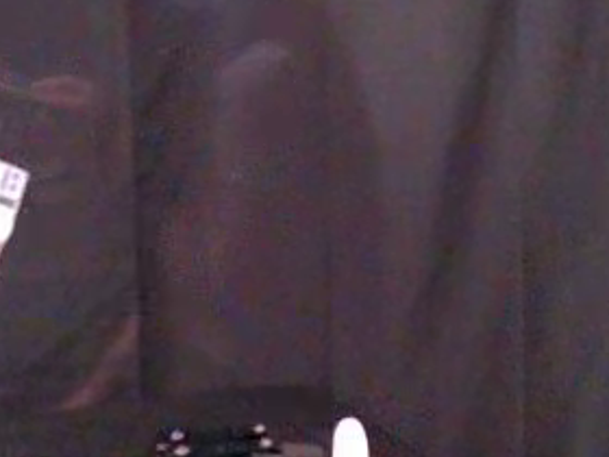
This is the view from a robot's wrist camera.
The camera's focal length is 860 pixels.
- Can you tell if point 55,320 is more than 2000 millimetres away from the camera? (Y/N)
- N.
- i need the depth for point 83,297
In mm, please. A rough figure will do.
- 796 millimetres.
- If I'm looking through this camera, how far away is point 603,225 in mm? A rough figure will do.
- 849 millimetres.
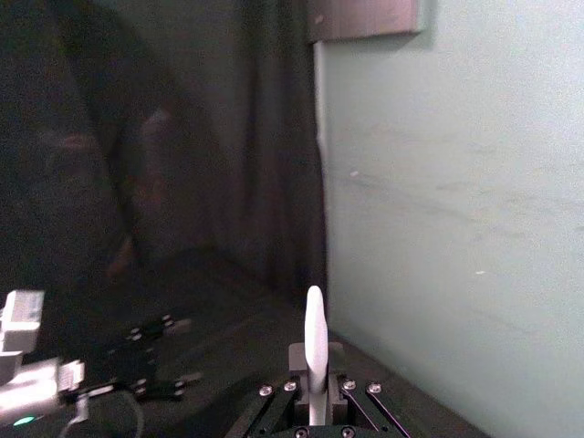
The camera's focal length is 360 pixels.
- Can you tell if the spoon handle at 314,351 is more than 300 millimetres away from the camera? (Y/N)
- N.
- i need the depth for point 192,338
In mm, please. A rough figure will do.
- 641 millimetres.
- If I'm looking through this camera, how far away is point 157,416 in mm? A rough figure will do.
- 498 millimetres.
